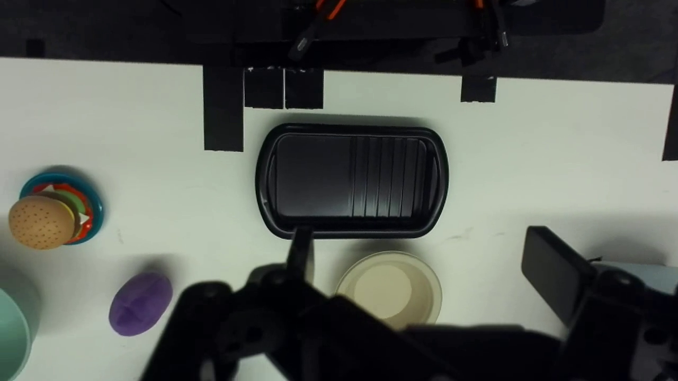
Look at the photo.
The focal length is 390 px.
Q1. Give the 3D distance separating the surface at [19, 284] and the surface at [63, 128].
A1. Best guess: 8.1 in.

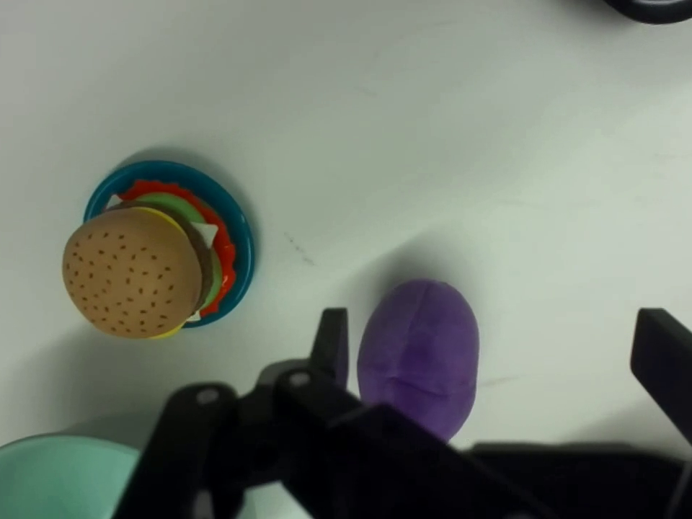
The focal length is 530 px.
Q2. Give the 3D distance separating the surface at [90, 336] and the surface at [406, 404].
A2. Best guess: 8.5 in.

